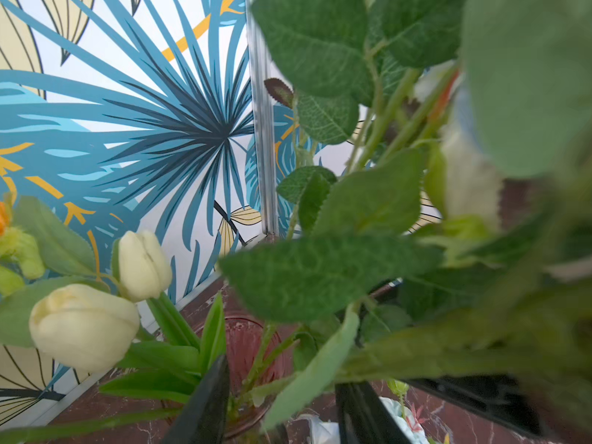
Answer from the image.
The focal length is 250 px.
Operator: How far is the point at 124,345 from me, looking through this camera, in cm?
Robot: 12.3
Operator: Work out how far the point at 161,221 is from the camera's viewpoint. (in cm)
Robot: 45.5
Operator: Which is closer to the camera if you compare the point at 219,386 and the point at 421,418?
Robot: point at 219,386
Operator: Please report the distance between the lens and the point at 249,150. (in cm)
Robot: 60.8
Operator: Report the depth value at the point at 146,51. (in cm)
Robot: 36.0
Operator: Could you estimate how far the point at 54,91 is from the camera, in cm?
Robot: 28.7
Operator: Compute the norm of the vector from the point at 249,150 to the point at 54,91. (in cm)
Robot: 36.8
